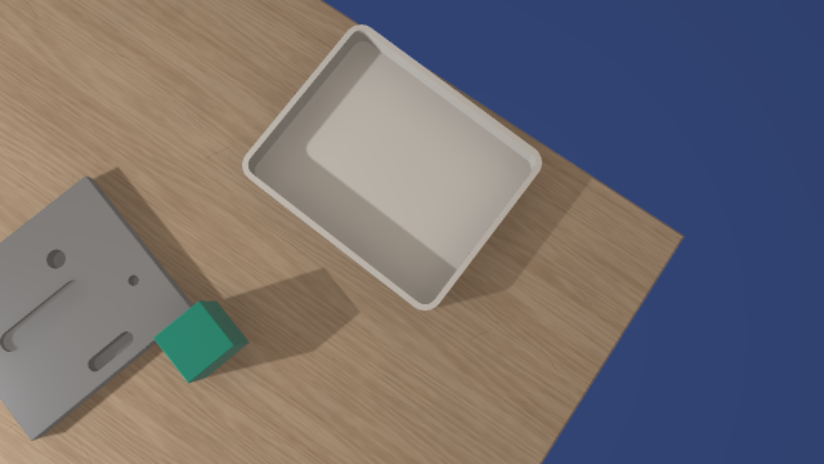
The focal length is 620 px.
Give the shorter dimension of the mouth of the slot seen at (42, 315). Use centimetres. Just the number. 1.5
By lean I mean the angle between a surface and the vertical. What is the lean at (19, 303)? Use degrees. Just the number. 90
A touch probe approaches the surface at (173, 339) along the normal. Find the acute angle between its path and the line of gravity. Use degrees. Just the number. 0
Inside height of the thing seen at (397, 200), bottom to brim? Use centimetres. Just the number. 1.9
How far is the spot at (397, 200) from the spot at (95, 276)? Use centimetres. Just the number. 22.7
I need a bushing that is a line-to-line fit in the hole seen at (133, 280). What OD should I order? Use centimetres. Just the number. 0.8
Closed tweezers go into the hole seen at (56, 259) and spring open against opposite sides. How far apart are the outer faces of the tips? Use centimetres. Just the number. 1.4
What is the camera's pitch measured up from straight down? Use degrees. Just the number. 7
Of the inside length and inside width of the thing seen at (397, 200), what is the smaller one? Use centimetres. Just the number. 13.6
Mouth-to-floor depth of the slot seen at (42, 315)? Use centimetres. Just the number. 0.4
